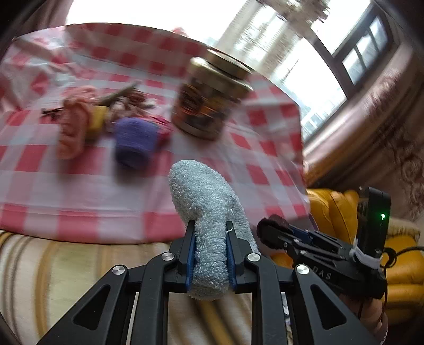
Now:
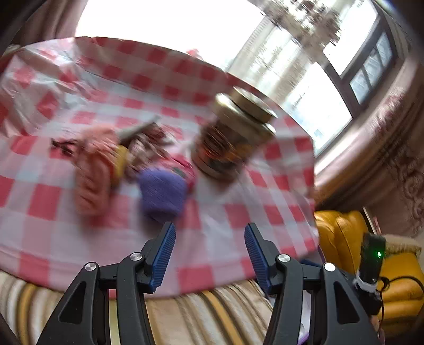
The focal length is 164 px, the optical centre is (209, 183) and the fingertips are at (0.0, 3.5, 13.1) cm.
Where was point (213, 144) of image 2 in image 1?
[189, 101]
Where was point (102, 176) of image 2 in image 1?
[78, 121]
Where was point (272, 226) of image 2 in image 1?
[256, 185]
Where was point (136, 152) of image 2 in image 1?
[115, 109]
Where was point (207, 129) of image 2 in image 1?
[184, 88]
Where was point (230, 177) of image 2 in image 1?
[209, 136]
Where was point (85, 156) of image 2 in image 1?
[67, 108]
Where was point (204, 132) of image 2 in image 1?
[182, 92]
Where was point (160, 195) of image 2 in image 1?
[130, 136]
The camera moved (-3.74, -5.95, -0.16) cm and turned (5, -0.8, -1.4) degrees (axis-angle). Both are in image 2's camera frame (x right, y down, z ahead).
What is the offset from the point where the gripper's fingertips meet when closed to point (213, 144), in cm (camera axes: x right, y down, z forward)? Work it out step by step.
In image 1: (189, 101)
Lens distortion: too large to triangulate
Estimated depth ≈ 29.2 cm
Right of the camera = (x - centre x) * depth / focal length = (213 - 209) * 29.2 / 164 = 0.7 cm
Down from the camera = (y - centre y) * depth / focal length = (144 - 183) * 29.2 / 164 = -6.9 cm
Offset = (right, down, depth) - fingertips = (0.7, -6.9, 29.2) - (0.0, 3.5, 13.1) = (0.7, -10.4, 16.1) cm
If I closed now, would that point be between the fingertips? no
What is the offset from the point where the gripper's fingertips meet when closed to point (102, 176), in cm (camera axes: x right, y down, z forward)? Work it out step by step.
In image 1: (78, 121)
Lens distortion: too large to triangulate
Estimated depth ≈ 15.6 cm
Right of the camera ≈ -12.0 cm
Down from the camera ≈ -0.8 cm
Offset = (right, down, depth) - fingertips = (-12.0, -0.8, 15.6) - (0.0, 3.5, 13.1) = (-12.0, -4.3, 2.5) cm
If I closed now, would that point be between the fingertips? no
